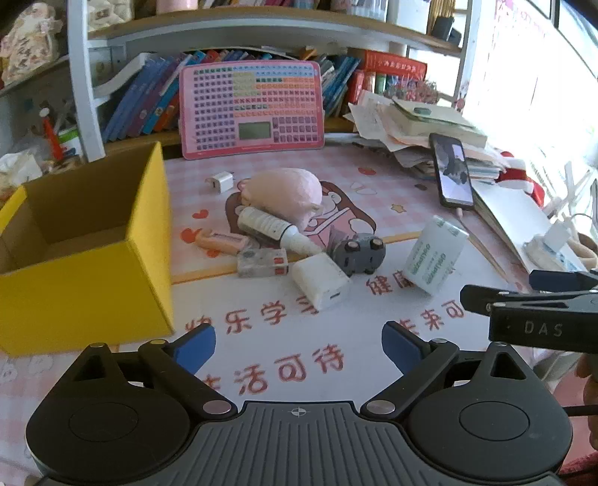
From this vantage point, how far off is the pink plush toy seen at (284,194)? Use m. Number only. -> 0.333
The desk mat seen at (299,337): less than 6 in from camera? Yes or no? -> no
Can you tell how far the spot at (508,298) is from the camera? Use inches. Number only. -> 4.7
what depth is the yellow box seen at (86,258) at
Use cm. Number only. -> 15.7
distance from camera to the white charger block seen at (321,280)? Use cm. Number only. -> 27.5
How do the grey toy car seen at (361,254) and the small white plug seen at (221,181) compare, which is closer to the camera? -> grey toy car
